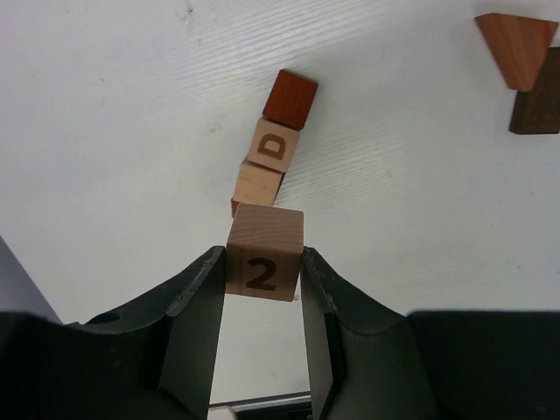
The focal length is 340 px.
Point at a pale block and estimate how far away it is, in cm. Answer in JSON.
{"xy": [265, 241], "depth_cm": 13.9}
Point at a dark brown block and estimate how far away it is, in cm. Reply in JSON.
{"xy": [290, 100], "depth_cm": 23.2}
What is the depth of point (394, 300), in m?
0.343
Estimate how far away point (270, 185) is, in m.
0.244
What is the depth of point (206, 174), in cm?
31.0
